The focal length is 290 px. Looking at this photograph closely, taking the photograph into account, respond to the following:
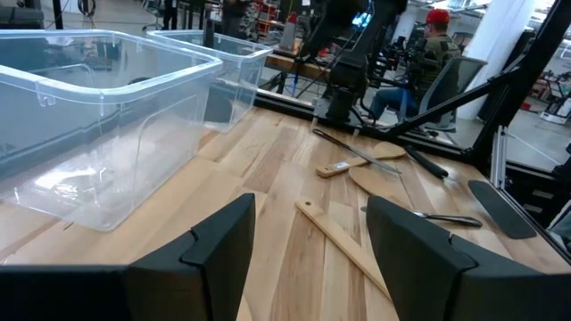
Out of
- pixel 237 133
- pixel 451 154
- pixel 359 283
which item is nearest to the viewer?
pixel 359 283

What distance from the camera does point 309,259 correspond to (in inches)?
13.31

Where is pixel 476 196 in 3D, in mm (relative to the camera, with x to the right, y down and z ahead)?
(396, 71, 598)

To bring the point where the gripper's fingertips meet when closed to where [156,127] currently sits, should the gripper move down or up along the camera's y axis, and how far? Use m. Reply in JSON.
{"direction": "up", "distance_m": 0.060}

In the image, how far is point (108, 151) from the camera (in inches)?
10.27

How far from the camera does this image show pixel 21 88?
213mm

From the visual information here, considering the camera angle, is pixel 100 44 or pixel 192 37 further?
pixel 192 37

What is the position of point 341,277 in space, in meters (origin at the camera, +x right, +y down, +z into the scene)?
(0.060, 0.129, 0.322)

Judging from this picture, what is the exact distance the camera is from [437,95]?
1.760m

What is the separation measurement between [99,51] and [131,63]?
0.048m

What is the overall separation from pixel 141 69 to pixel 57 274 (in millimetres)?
522

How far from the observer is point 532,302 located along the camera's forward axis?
4.3 centimetres

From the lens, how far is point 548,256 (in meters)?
0.454

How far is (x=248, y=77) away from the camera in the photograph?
2.038 feet

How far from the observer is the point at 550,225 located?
857mm

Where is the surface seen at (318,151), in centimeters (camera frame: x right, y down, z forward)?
(6.8, -2.6, 64.2)

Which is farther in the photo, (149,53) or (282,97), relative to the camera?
(282,97)

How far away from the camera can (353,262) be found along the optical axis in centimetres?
34.7

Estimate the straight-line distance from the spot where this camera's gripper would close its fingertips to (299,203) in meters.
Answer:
0.313

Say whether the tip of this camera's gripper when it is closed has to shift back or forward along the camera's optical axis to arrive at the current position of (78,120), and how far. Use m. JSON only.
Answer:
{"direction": "forward", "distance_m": 0.124}

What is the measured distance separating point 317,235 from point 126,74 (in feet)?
1.352

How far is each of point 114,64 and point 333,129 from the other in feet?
1.757

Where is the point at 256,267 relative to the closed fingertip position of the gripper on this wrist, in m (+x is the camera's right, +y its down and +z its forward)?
(-0.043, 0.094, 0.199)

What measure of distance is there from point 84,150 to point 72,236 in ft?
0.317

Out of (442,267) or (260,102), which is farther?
(260,102)

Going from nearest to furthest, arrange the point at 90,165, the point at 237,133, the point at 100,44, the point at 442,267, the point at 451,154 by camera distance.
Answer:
the point at 442,267, the point at 90,165, the point at 100,44, the point at 237,133, the point at 451,154

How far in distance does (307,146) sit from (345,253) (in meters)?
0.332
